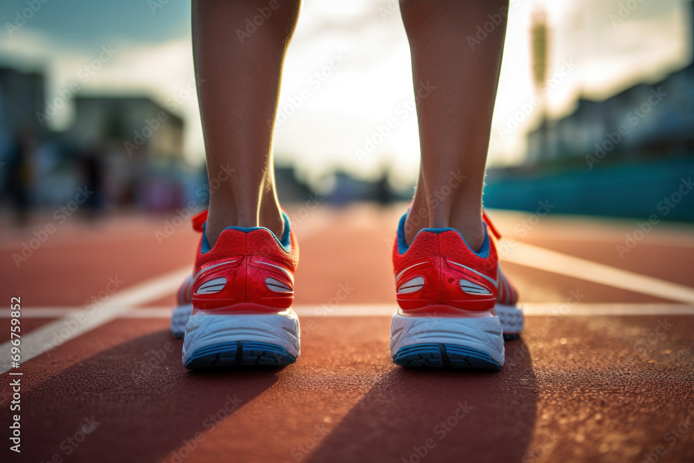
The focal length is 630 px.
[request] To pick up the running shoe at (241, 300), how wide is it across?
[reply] Approx. 8.6cm
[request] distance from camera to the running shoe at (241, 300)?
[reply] Approx. 46.7cm
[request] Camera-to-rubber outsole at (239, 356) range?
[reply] Approx. 44.7cm
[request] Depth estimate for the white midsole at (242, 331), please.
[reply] Approx. 45.3cm
